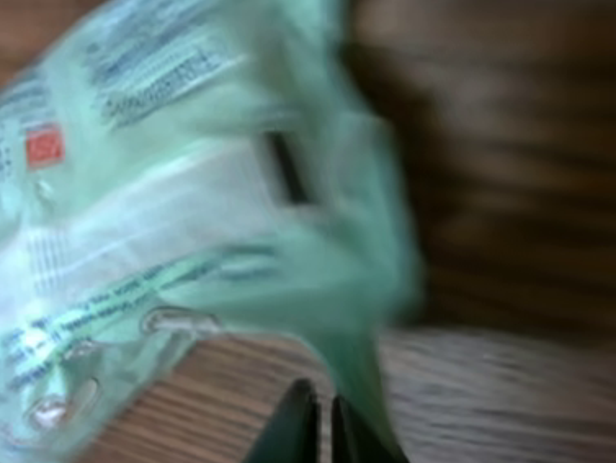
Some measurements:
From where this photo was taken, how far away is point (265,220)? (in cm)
approximately 7.8 centimeters

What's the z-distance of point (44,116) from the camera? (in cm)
approximately 8.9 centimeters

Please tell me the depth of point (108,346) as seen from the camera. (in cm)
approximately 8.9 centimeters

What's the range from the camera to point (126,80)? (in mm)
approximately 85 millimeters

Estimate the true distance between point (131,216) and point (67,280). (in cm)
approximately 1.5 centimeters

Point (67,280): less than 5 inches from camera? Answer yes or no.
yes

